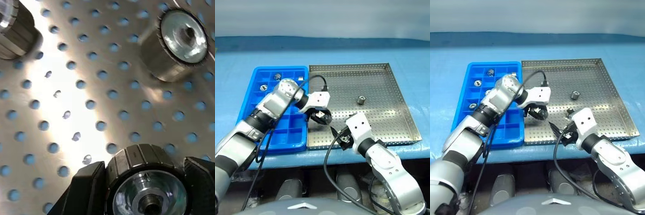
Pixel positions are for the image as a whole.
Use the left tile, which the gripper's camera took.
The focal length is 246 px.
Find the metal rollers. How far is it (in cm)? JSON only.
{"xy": [148, 197], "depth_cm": 9.7}
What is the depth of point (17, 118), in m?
0.148
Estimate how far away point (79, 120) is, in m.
0.146
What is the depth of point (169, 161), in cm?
10.0
